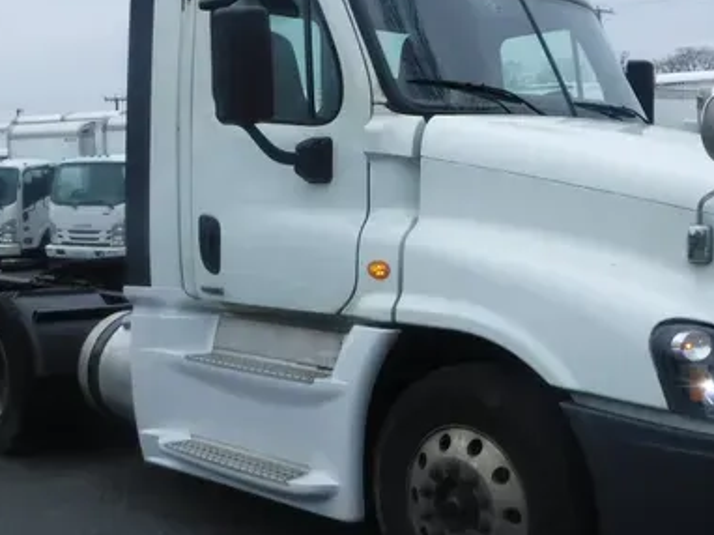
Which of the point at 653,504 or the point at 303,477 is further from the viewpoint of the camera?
the point at 303,477

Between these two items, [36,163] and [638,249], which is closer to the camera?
[638,249]

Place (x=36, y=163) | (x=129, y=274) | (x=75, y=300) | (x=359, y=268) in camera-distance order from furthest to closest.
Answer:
(x=36, y=163), (x=75, y=300), (x=129, y=274), (x=359, y=268)

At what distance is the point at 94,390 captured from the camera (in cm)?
674

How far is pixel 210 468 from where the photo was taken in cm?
526

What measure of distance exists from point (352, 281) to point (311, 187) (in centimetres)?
46

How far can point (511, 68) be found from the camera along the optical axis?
5117mm

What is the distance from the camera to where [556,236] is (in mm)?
4248

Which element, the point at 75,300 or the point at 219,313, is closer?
the point at 219,313

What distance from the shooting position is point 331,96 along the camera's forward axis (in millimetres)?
4802

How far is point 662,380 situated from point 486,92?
1.61 metres

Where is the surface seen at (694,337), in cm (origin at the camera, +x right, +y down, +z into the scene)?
(108, 22, 381)

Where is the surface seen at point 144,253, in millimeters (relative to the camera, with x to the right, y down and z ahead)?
(-1016, -69, 5696)

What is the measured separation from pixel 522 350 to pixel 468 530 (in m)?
0.75

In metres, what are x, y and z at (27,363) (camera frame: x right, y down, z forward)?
(-1.91, 0.55, 6.96)

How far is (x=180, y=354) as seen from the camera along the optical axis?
5560 millimetres

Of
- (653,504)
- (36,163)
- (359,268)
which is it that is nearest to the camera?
(653,504)

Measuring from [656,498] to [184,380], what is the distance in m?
2.44

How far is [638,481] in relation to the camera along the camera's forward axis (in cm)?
389

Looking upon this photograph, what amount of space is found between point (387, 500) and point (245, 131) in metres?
1.66

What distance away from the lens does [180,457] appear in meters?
5.46

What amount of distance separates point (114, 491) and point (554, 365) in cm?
334

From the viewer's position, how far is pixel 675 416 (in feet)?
12.6
